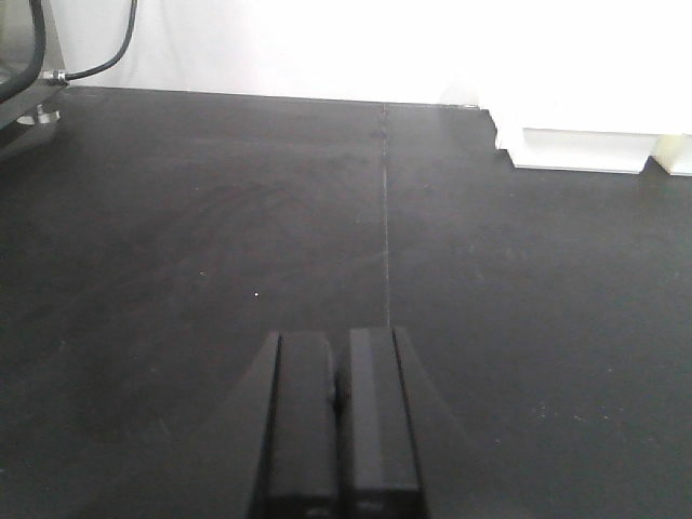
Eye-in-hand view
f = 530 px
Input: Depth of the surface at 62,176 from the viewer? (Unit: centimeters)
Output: 52.6 centimeters.
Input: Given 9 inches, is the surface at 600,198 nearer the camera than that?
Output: No.
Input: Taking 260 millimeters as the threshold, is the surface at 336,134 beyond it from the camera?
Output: Yes.
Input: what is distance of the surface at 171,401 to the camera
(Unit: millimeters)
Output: 295 millimeters.
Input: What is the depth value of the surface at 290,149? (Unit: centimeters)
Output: 59.5 centimeters.
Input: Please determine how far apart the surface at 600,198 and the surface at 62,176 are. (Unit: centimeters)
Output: 52.2 centimeters.
